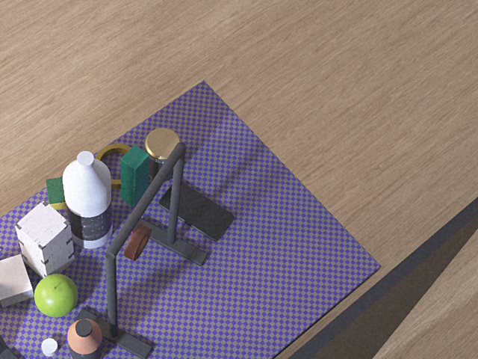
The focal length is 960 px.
Operator: which is deeper the can at [160, 149] or point [57, 173]
Robot: point [57, 173]
Operator: Depth estimate for point [119, 189], please. I need it in m.
Robot: 2.03 m
Operator: please estimate depth for the phone at [199, 212]
I need it in m.
Robot: 2.01 m
Operator: How far does the camera sit from the bottle at [85, 339]? I need it in m.
Robot: 1.74 m
Operator: Along the viewing direction, how far away is the box at [134, 175]? I need it in m.
Robot: 1.88 m
Operator: What's the range from the camera to point [169, 144]? I need it in m.
Robot: 1.96 m
